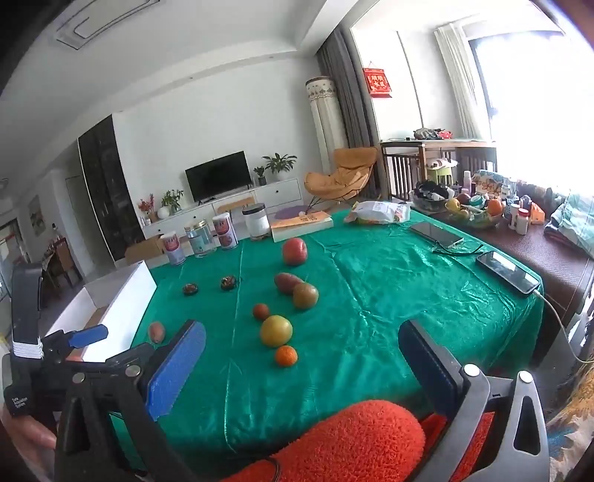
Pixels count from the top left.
Tearing strips off a print of this image starting at its top, which of the red apple or the yellow-green fruit at (275, 330) is torn away first? the red apple
Which wording, farther from or closer to, turns 'the red apple is ___ the lens than the yellow-green fruit at (275, 330)' into a correct statement? farther from
